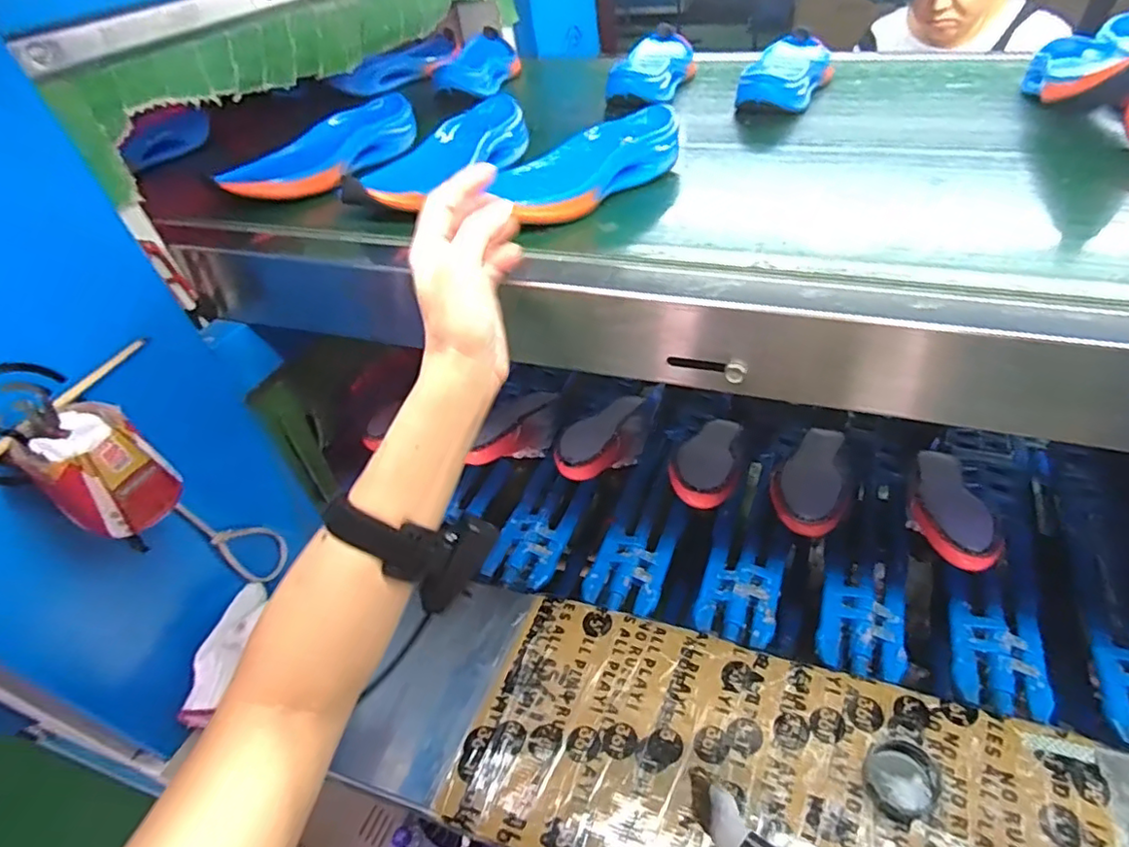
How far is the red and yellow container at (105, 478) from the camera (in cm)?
46.6
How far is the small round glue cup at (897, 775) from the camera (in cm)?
53.5
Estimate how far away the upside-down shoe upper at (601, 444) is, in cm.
84.4
